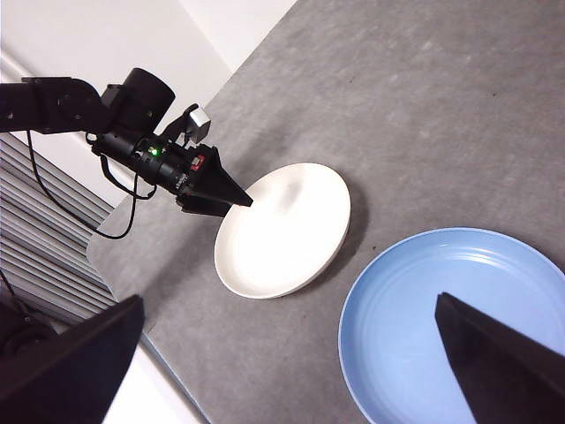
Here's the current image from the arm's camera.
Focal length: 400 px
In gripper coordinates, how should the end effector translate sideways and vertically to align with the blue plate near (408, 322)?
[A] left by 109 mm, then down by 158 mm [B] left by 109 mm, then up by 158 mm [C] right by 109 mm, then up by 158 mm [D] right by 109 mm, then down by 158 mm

D

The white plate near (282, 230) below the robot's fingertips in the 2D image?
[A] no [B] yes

A

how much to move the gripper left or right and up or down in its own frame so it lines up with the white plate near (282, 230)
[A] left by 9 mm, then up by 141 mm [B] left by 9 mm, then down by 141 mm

B

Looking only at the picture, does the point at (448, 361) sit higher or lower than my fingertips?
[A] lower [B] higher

A

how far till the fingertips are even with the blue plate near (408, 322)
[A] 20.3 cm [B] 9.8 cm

A

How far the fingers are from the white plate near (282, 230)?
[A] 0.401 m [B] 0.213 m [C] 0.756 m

A

